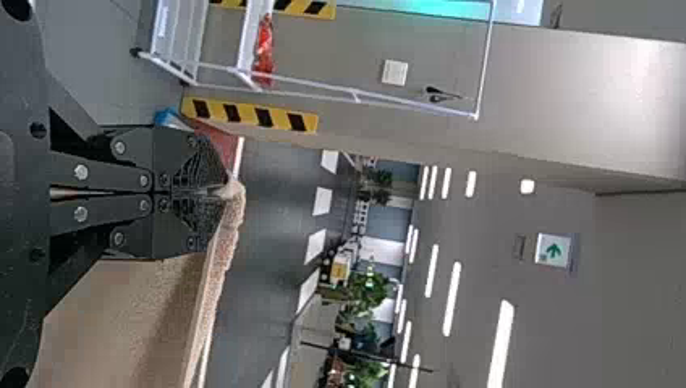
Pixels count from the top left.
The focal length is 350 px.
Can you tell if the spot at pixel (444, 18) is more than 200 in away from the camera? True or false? false
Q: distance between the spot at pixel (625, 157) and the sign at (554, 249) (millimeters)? 1093 mm
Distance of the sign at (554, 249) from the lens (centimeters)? 257.9 cm
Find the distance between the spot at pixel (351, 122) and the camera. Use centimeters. 185.3 cm
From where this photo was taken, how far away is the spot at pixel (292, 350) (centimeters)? 619.8 cm
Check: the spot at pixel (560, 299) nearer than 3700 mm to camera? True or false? true
